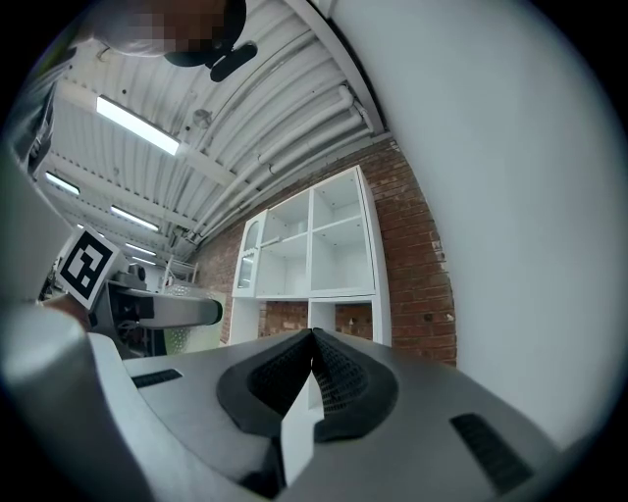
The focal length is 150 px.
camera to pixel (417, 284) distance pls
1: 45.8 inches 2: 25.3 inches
2
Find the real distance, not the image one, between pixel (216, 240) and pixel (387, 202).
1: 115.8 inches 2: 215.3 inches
1
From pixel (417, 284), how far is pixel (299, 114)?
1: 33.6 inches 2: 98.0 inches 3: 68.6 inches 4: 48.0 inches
3
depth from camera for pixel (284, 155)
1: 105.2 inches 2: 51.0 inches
2
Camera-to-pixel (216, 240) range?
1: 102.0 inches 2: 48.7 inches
1
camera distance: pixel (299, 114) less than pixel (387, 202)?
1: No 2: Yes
1
